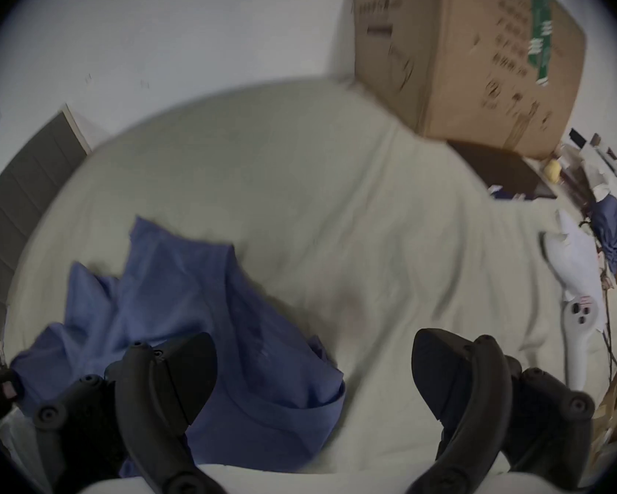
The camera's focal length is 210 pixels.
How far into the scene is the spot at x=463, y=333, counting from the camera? 140 mm
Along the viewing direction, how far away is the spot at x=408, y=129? 323 mm
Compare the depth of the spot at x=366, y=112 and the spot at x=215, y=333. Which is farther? the spot at x=366, y=112
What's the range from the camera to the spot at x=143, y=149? 385 mm
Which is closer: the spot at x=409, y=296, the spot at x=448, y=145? the spot at x=409, y=296
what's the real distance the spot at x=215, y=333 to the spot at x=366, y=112 455 mm
